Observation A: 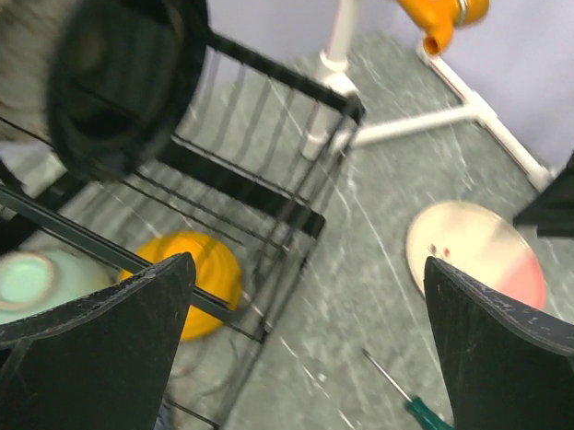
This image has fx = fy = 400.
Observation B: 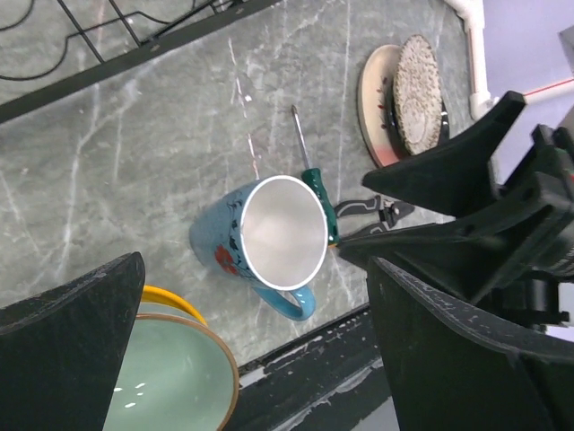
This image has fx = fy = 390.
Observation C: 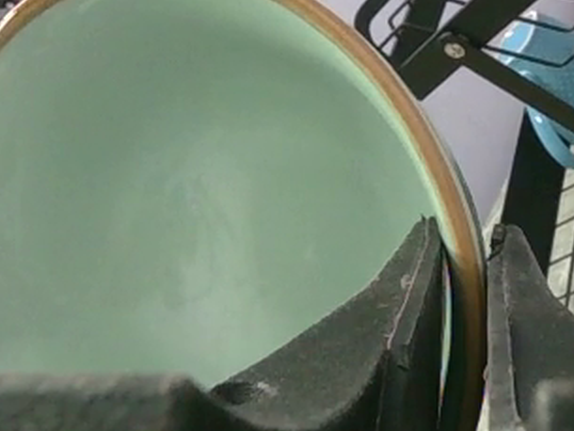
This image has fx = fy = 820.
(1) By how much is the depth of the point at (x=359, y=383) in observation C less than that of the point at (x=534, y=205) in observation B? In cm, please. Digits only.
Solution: 9.8
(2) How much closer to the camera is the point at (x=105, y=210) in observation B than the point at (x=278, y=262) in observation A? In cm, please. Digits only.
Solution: 21.0
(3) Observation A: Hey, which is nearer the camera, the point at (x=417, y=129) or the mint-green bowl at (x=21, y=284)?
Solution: mint-green bowl at (x=21, y=284)
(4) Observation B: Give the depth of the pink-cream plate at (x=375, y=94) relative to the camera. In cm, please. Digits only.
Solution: 52.6
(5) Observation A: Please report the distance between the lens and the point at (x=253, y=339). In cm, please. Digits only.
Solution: 44.4
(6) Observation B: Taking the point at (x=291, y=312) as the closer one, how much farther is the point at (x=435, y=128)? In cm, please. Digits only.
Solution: 25.6
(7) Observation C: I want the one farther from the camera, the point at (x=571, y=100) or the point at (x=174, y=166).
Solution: point at (x=571, y=100)
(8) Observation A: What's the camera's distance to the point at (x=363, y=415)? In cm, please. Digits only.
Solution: 42.2
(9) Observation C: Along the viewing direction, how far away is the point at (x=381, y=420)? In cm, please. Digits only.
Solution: 8.0
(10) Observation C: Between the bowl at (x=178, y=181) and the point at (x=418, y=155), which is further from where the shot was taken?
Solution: bowl at (x=178, y=181)
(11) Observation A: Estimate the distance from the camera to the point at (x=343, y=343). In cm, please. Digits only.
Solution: 46.2
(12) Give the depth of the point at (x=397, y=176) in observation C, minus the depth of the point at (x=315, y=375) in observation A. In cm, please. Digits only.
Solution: -28.3
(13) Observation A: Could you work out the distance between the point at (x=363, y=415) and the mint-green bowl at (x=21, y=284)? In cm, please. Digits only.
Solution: 35.5
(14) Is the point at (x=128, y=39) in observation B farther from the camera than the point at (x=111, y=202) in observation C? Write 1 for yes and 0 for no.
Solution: 1
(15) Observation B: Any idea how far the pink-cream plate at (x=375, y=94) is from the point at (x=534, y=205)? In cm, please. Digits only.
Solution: 38.4
